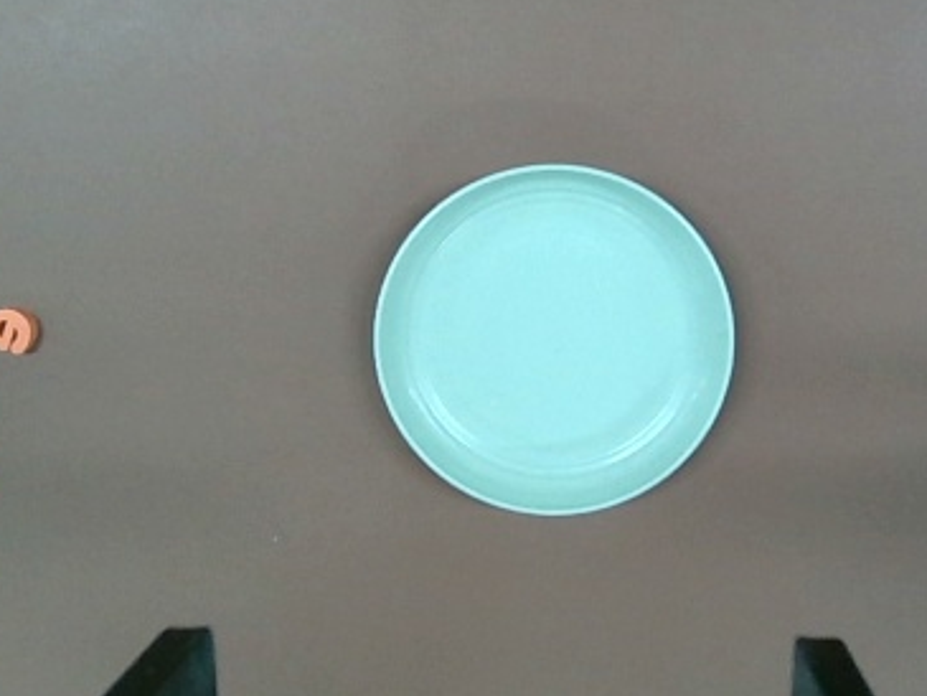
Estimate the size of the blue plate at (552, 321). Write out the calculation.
Actual size ≈ 19.8 cm
Edge pixels: (374, 340), (732, 340)
Size in the image = 732 - 374 = 358 px
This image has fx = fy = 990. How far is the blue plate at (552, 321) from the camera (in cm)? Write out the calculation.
Distance from the camera = focal length · actual size / size in the image = 990 · 19.8 / 358 = 54.8 cm
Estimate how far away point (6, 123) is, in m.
0.54
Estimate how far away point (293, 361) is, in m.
0.57
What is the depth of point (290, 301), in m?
0.56
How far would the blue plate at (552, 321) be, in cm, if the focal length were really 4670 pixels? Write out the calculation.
Distance from the camera = focal length · actual size / size in the image = 4670 · 19.8 / 358 = 258.3 cm
